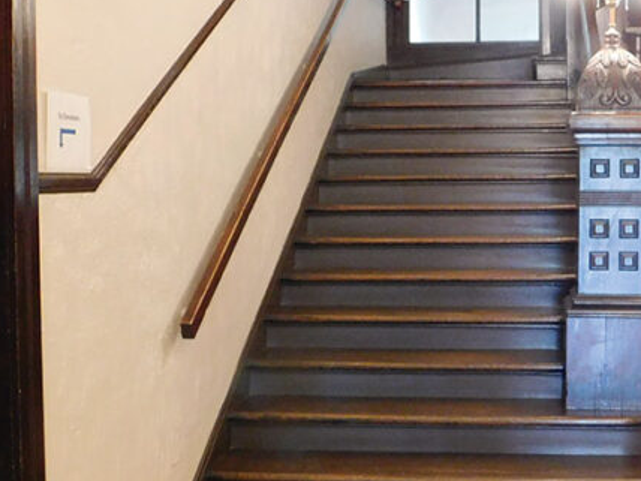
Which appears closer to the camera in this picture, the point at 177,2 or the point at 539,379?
the point at 177,2

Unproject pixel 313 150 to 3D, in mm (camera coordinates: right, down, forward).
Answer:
(-27, -495, 5301)

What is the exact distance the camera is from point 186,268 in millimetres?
3440

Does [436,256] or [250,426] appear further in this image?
[436,256]

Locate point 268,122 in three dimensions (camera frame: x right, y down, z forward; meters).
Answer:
(-0.23, -0.54, 4.45)

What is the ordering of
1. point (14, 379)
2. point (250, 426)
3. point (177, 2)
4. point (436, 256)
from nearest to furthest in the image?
1. point (14, 379)
2. point (177, 2)
3. point (250, 426)
4. point (436, 256)

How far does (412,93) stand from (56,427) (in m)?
4.00

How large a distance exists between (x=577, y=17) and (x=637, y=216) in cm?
203

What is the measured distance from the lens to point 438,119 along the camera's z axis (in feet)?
19.1

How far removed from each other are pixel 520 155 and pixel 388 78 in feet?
5.30

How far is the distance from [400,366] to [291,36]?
181 centimetres

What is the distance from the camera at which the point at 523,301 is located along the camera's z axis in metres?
4.42

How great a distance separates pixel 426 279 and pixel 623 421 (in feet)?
3.93

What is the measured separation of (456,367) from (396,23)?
14.7 ft

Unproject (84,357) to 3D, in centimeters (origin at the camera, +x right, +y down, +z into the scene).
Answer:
(-64, 32, 276)

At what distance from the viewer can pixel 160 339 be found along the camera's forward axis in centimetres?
324

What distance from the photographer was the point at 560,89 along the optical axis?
591 centimetres

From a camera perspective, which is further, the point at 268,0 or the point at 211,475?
the point at 268,0

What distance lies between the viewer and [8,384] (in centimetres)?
246

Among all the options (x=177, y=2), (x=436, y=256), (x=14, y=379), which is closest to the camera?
(x=14, y=379)

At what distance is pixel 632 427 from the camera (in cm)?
364

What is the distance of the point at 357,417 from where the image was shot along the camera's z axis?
3795mm

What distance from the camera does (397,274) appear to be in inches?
178
